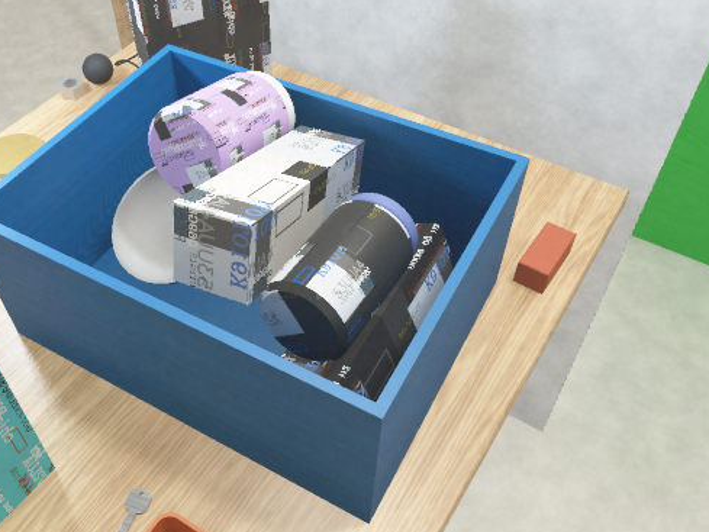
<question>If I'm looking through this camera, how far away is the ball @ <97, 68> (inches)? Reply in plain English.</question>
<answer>In this image, the depth of the ball @ <97, 68> is roughly 38.9 inches.</answer>
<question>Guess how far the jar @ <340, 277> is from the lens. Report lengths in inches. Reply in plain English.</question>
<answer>The z-distance from the camera to the jar @ <340, 277> is 22.5 inches.</answer>
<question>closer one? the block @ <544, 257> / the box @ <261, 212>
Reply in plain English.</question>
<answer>Of the block @ <544, 257> and the box @ <261, 212>, the camera is closer to the box.</answer>
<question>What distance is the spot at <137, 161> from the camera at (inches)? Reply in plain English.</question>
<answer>The estimated depth of the spot at <137, 161> from the camera is 31.2 inches.</answer>
